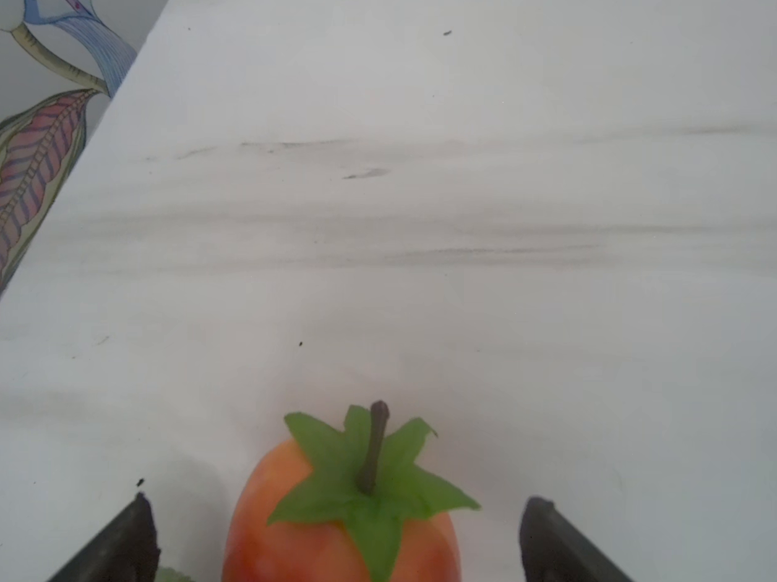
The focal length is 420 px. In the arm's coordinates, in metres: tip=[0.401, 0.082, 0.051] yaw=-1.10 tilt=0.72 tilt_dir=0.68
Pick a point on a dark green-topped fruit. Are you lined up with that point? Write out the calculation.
Dark green-topped fruit: at (343, 558)
Going straight down, the gripper lands at: (340, 523)
Offset right in the image ≈ 0.001 m
Offset up in the image ≈ -0.006 m
Image right, in the arm's axes = (cos(yaw), sin(yaw)) = (cos(-1.10), sin(-1.10)) = (0.454, -0.891)
Image up, in the arm's axes = (-sin(yaw), cos(yaw)) = (0.891, 0.454)
Move = offset right · image right + offset up · image up = 0.001 · (0.454, -0.891) + (-0.006) · (0.891, 0.454) = (-0.005, -0.004) m
Target = tip + move = (0.401, 0.082) + (-0.005, -0.004) = (0.396, 0.078) m
Distance to move = √((-0.005)² + (-0.004)²) = 0.006 m
Lined up (within 0.02 m)? 0.006 < 0.02, so yes
